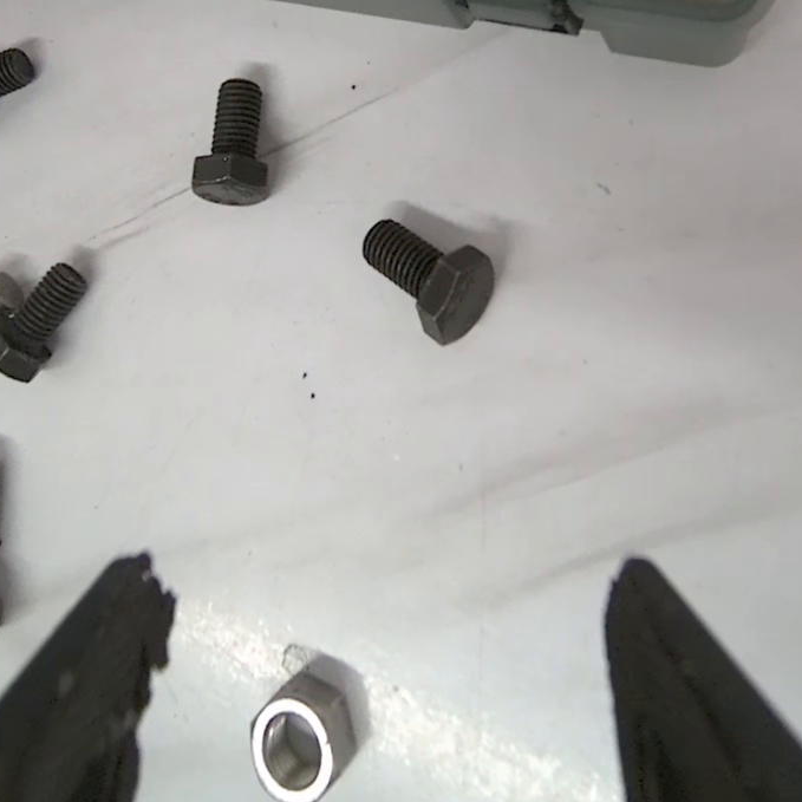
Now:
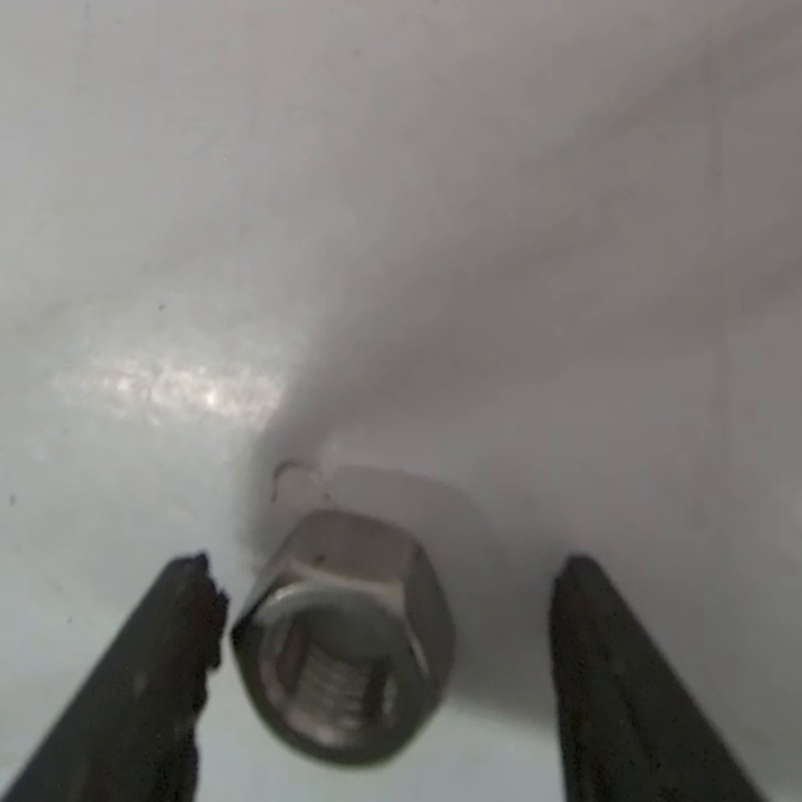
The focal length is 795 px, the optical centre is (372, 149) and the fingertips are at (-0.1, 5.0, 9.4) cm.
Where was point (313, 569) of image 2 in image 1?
[289, 695]
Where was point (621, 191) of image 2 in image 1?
[447, 540]
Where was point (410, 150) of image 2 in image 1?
[365, 502]
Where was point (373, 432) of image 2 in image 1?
[332, 638]
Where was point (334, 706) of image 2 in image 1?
[284, 777]
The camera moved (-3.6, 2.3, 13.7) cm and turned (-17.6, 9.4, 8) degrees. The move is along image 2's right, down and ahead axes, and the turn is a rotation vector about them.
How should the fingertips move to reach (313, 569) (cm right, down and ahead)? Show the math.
Match in image 1: (289, 695)
Lens distortion: small, but non-square pixels can throw off triangulation
Estimated depth ≈ 9.2 cm
Right of the camera ≈ -0.7 cm
Down from the camera ≈ 4.6 cm
Offset = (right, down, depth) - fingertips = (-0.7, 4.6, 9.2) - (-0.1, 5.0, 9.4) = (-0.6, -0.4, -0.2) cm
Between the fingers? yes
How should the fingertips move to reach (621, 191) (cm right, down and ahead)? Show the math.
Match in image 1: (447, 540)
Lens distortion: small
Corrected for the turn = (447, 540) rotated by (17.6, -9.4, -8) degrees = (347, 264)
Disparity in x = 347 - 621 = -274 px
Pixels from centre = 347 - 372 = -25 px
Depth = (focal length × move right - pixels from centre × move ahead) / disparity = (795 × (-3.6) - (-25) × 13.7) / (-274) = (-2862 - (-342.5)) / (-274) = -2519.5 / (-274) = 9.2 cm
Right of the camera = (x - centre x) × depth / focal length = (621 - 372) × 9.2 / 795 = 2.9 cm
Down from the camera = (y - centre y) × depth / focal length = (191 - 149) × 9.2 / 795 = 0.5 cm
Offset = (right, down, depth) - fingertips = (2.9, 0.5, 9.2) - (-0.1, 5.0, 9.4) = (3.0, -4.5, -0.2) cm
Between the fingers? no
